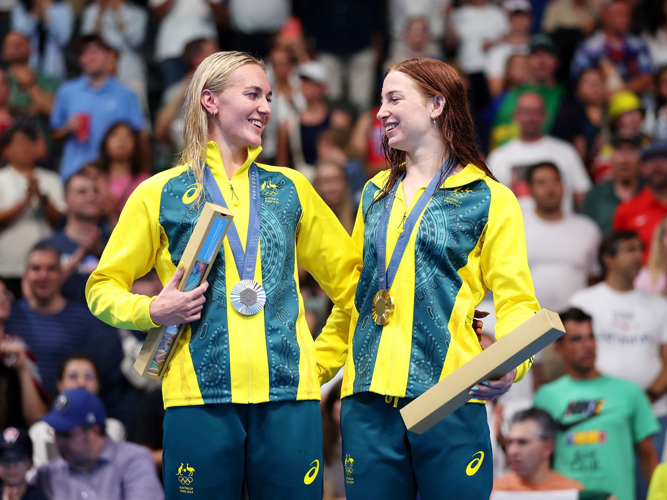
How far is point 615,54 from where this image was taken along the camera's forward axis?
842 inches

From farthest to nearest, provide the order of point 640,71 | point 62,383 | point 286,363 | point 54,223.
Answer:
point 640,71
point 54,223
point 62,383
point 286,363

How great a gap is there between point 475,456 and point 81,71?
15117 millimetres

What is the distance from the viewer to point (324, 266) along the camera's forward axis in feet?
25.1

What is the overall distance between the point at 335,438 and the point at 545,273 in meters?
3.62

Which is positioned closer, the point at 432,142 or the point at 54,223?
the point at 432,142

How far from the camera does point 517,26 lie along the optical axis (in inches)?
827

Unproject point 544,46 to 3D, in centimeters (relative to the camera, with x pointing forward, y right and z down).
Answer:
(1927, 197, -191)

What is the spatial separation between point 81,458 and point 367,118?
8.42 meters

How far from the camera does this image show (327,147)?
17916mm

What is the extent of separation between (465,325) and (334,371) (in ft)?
2.54

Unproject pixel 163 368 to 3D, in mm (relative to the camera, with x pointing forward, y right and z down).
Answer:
(6988, -576, 403)

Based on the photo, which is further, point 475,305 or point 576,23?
point 576,23

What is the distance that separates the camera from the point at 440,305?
704 centimetres

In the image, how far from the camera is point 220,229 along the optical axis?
6703 mm

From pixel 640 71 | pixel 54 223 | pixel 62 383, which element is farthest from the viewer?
pixel 640 71

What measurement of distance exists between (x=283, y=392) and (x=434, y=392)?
0.58m

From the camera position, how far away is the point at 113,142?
1673 cm

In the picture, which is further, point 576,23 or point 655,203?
point 576,23

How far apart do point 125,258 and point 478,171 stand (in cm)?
129

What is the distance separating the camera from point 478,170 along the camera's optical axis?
7.39 metres

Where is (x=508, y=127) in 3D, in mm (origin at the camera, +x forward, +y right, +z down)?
(18898, 1604, -1124)

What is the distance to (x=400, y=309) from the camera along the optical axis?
707cm
